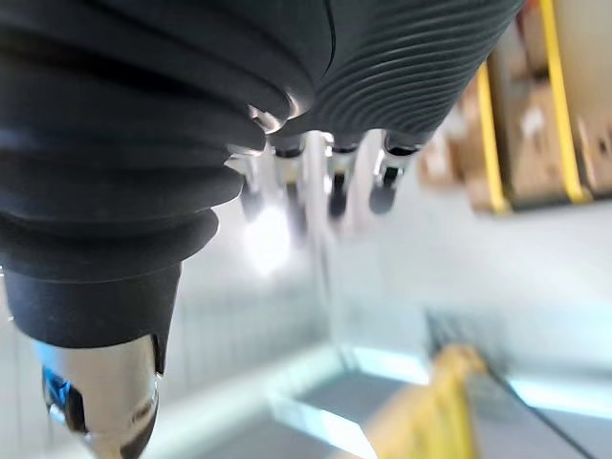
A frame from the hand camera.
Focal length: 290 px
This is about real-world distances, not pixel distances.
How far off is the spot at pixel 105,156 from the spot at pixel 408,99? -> It comes to 8 centimeters.
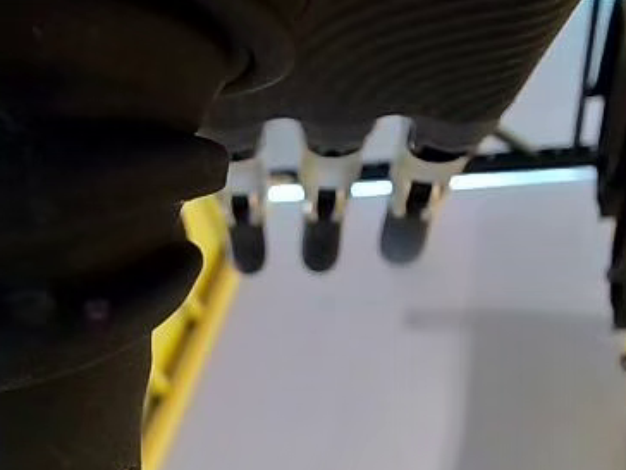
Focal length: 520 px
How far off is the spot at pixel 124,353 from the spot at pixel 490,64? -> It comes to 8 centimeters.
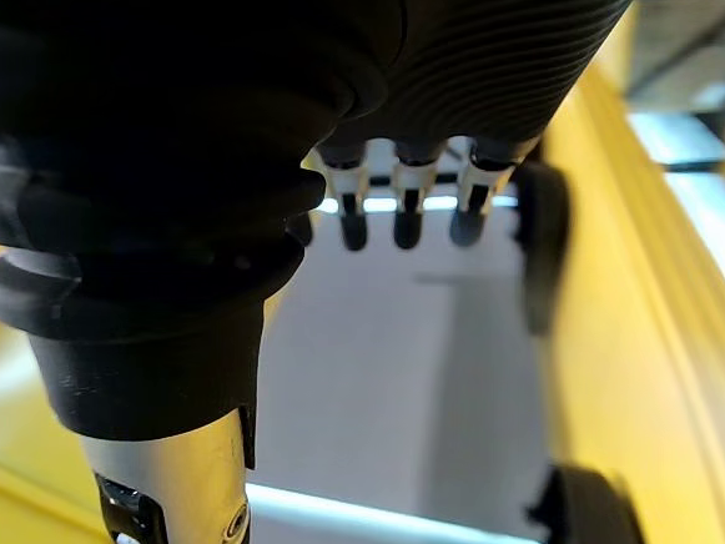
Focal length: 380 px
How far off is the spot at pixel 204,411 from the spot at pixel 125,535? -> It comes to 4 centimeters.
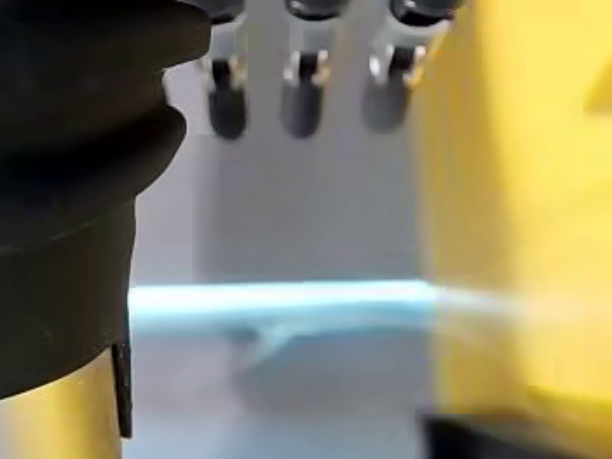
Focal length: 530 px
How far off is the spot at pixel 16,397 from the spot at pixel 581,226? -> It comes to 23 centimeters.
